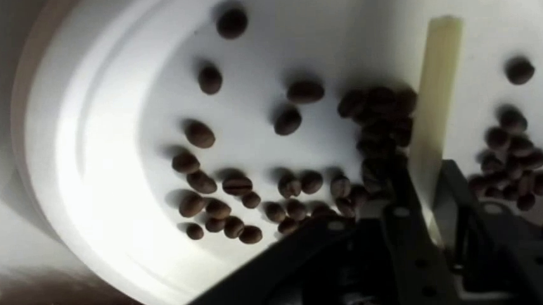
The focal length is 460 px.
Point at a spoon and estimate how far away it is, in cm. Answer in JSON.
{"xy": [440, 71], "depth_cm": 14.0}
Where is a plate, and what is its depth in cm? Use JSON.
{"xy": [310, 26], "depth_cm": 13.6}
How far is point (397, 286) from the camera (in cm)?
9.1
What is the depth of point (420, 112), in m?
0.149
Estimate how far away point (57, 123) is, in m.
0.135
